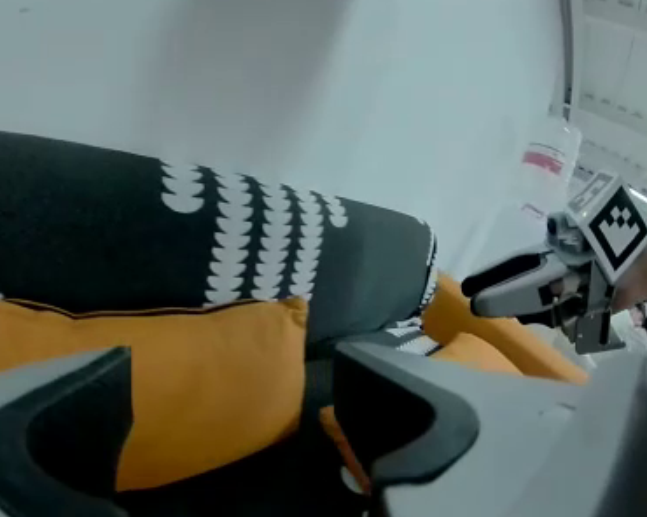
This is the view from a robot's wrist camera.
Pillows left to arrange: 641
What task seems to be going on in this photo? Handling or arranging cushions
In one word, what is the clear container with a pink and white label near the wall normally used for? Storage
how far past the point at x=376, y=30 is the point at x=431, y=257, depth-wise
(in cm) Roughly is fine. Around 43cm
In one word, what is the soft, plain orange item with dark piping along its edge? Cushion
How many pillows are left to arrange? There are 641 pillows left to arrange.
If I drew a straight line from the cushion at x=158, y=374 to the point at x=51, y=320, how long would it be in cm? Roughly is fine. Around 10cm
